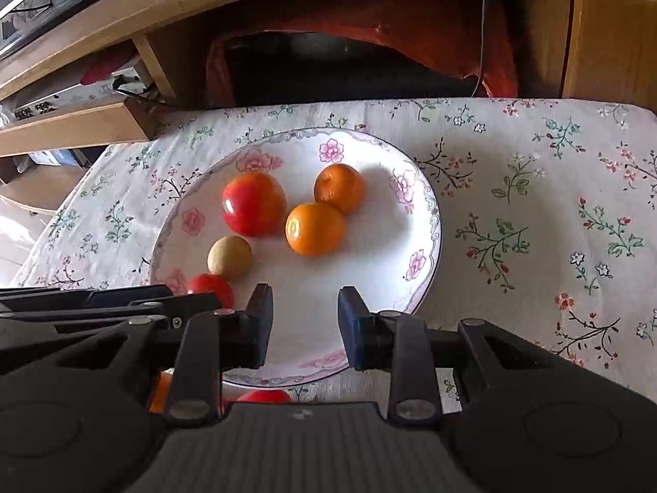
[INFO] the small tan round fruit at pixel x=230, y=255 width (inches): 1
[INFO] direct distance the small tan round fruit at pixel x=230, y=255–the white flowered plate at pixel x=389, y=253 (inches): 4
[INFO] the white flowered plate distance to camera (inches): 9
